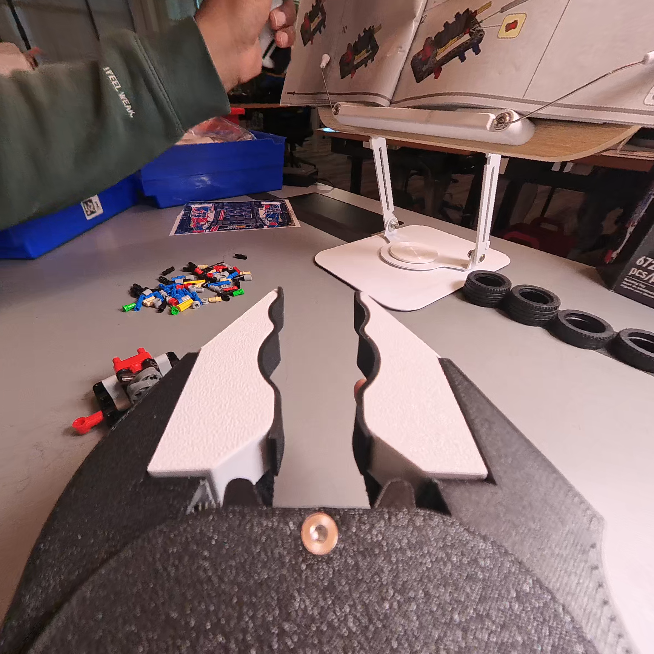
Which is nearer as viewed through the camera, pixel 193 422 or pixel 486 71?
pixel 193 422

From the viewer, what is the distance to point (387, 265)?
1.257ft

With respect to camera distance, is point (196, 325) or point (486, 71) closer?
point (486, 71)

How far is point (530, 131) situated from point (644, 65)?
5.7cm

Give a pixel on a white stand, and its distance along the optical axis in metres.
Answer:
(414, 268), 0.371 metres

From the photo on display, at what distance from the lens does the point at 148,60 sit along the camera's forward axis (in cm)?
26.3

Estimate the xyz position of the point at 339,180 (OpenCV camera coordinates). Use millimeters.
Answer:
(150, -1884, 3846)

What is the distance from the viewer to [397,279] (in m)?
0.355

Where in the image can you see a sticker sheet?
(233, 217)

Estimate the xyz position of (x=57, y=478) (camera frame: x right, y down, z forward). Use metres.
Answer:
(-0.154, 0.086, 0.172)

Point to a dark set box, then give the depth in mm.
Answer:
[649,257], 316 mm

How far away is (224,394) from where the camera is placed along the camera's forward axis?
80 millimetres

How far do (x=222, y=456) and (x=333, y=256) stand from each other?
14.28 inches

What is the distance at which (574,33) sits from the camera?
0.190 meters

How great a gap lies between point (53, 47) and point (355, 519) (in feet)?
24.999

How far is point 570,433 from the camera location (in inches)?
8.03

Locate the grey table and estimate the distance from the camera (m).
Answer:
(37, 351), 0.252 m

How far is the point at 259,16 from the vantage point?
276mm

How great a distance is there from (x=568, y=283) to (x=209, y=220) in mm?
532

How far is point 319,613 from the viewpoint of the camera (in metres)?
0.042

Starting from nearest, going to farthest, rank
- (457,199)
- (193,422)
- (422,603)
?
(422,603)
(193,422)
(457,199)
